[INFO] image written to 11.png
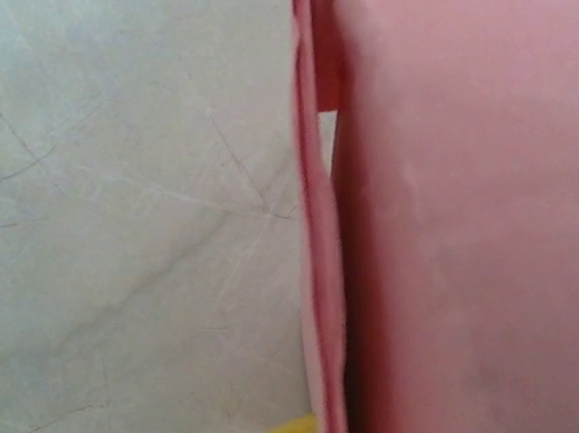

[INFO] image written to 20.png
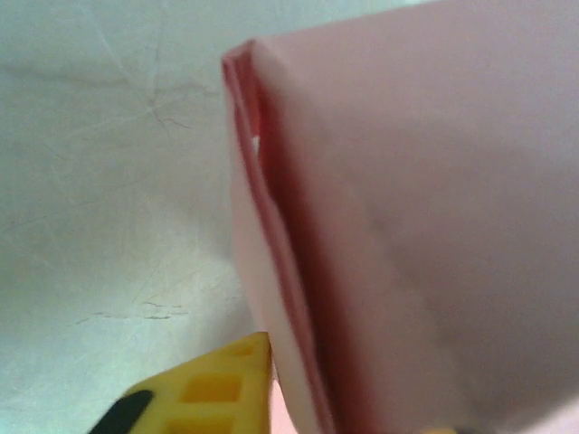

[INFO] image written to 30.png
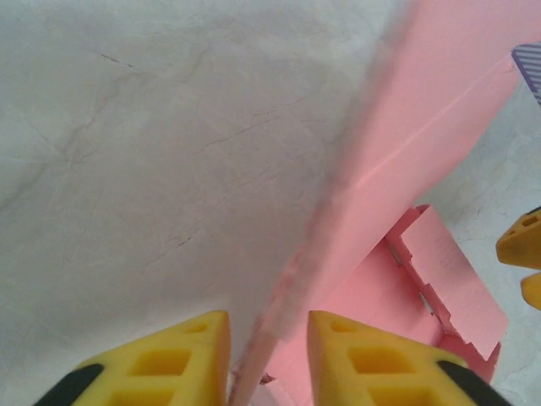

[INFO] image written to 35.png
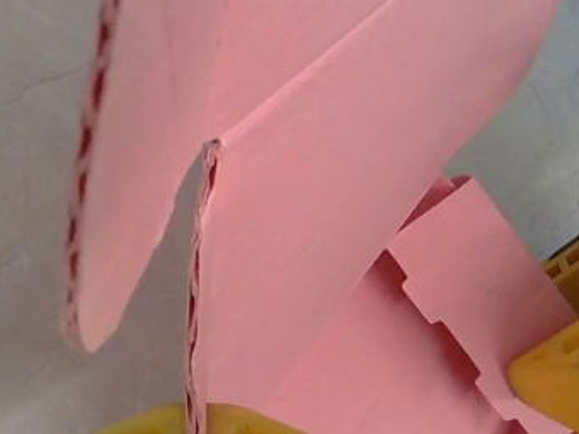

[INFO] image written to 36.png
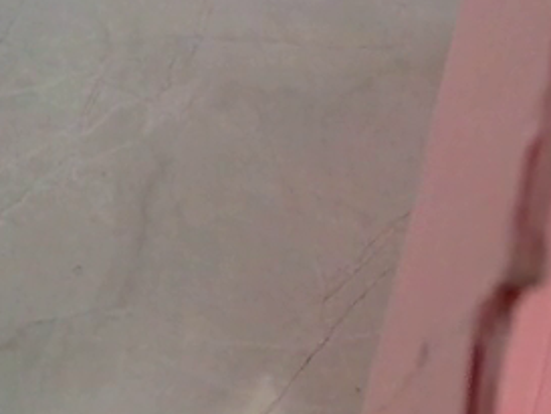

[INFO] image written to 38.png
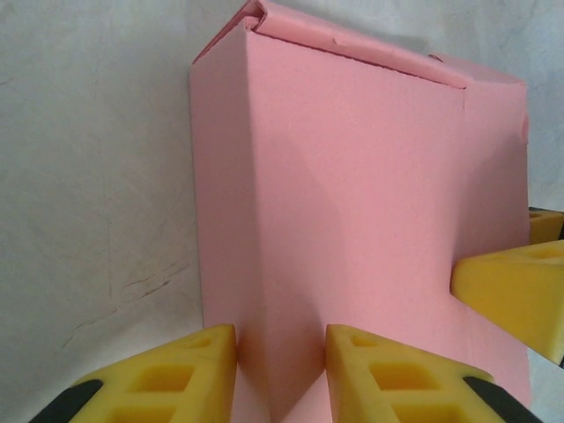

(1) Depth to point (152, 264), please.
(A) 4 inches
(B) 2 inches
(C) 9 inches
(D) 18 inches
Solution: A
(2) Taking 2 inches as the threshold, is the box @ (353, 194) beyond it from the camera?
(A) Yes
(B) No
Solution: A
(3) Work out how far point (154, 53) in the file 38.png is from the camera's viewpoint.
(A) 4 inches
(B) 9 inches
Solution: A
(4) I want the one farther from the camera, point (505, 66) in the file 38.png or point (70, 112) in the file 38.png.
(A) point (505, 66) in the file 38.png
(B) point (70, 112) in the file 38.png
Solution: A
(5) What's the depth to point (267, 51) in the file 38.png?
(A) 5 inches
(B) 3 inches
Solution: B
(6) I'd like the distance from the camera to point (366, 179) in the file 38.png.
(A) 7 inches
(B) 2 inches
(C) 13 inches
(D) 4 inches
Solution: D
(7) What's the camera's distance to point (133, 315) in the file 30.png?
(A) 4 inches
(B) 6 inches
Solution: B
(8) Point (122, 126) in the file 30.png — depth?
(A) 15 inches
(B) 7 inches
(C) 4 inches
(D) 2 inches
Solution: B
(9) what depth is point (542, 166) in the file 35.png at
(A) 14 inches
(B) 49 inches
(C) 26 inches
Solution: A
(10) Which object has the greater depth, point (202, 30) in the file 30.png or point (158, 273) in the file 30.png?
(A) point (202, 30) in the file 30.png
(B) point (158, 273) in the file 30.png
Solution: A
